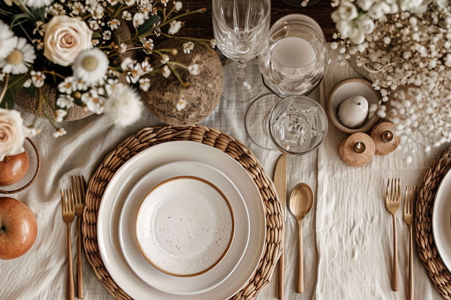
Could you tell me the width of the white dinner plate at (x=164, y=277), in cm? 21.1
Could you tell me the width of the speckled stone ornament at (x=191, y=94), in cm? 13.1
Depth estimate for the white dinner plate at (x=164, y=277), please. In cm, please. 76.7
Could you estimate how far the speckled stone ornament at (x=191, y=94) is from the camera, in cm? 70.8
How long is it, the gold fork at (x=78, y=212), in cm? 20.3
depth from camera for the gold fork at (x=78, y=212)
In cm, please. 79.0
